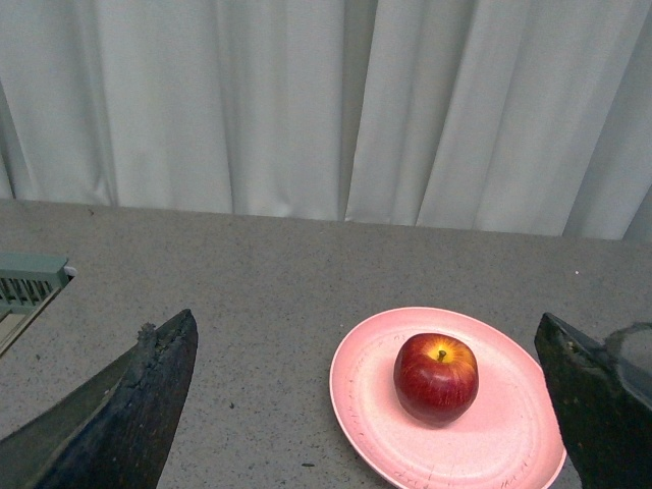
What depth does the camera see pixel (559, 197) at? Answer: Looks like 69.7 cm.
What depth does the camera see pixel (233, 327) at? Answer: Looks like 49.3 cm.
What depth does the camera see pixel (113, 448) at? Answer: Looks like 6.7 cm.
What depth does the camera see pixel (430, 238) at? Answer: Looks like 69.7 cm.
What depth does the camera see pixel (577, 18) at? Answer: Looks like 54.6 cm.
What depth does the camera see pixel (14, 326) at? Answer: Looks like 49.4 cm.
